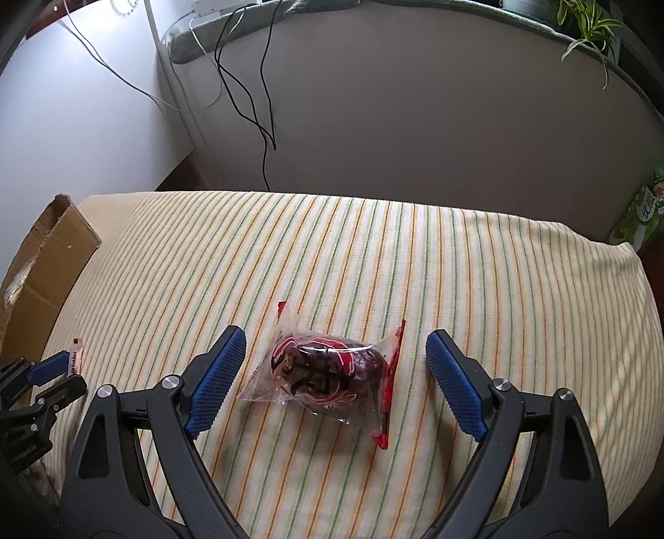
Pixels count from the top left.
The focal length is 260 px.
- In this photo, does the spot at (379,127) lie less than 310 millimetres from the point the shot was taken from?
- no
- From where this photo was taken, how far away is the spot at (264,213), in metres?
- Roughly 0.191 metres from the viewpoint.
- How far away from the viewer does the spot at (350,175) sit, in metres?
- That's 0.529 metres.
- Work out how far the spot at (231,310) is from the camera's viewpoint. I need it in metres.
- Around 0.146 metres.
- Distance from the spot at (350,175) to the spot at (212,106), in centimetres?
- The distance is about 36.3 centimetres.
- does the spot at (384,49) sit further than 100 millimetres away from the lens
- yes
